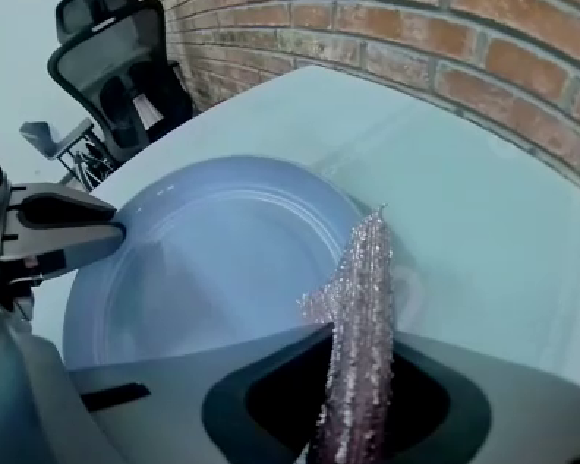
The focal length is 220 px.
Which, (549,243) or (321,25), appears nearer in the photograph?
(549,243)

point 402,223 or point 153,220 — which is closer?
point 402,223

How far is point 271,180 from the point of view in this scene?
187 mm

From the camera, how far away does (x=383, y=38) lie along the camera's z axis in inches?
9.55

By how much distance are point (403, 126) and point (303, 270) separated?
21.4 cm

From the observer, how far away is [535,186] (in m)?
0.144

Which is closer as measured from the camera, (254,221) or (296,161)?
(254,221)

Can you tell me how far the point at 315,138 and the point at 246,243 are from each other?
14.7cm

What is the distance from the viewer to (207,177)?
20.3cm

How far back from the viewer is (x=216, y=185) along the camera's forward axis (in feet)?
0.670

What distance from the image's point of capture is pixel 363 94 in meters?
0.285

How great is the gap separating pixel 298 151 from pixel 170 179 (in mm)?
130

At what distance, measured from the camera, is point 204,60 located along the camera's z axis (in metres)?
0.776

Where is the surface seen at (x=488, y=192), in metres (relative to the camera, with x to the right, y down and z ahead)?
(0.189, -0.038, 0.157)

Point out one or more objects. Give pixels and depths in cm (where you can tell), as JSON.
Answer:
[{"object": "plate", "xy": [202, 261], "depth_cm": 18.3}, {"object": "glittery pinkish scrubber", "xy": [356, 319]}]

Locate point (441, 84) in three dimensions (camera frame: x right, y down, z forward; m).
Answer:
(0.198, -0.209, 0.221)

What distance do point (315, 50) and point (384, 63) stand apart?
158 mm

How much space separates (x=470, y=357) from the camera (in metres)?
0.108
